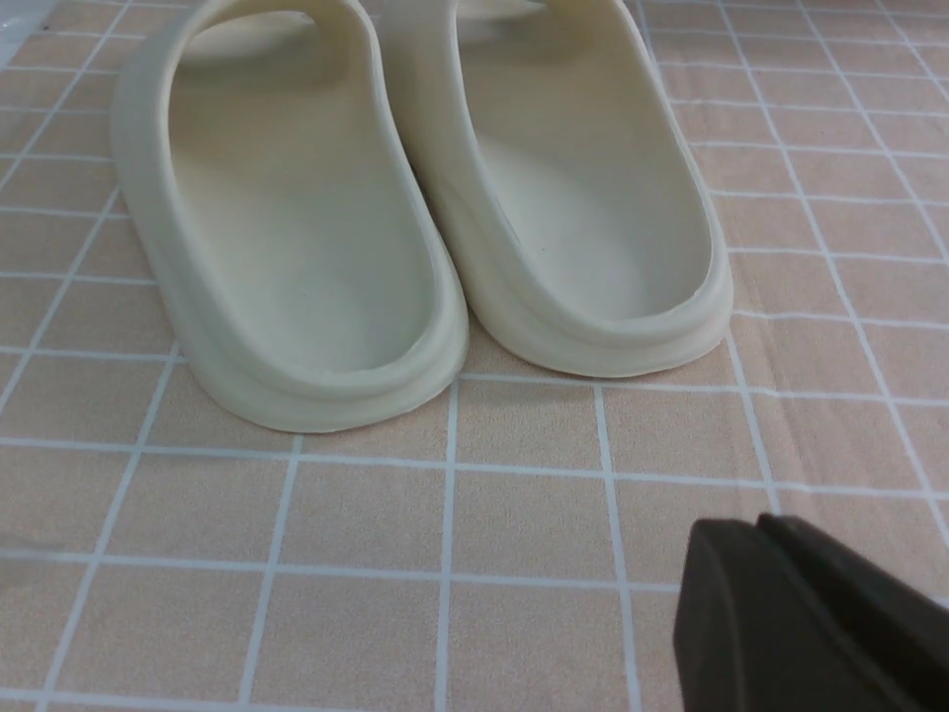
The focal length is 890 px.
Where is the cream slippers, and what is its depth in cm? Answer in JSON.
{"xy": [410, 199], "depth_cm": 31.2}
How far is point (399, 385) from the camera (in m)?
0.28
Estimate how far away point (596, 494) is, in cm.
27.0
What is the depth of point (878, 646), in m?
0.09
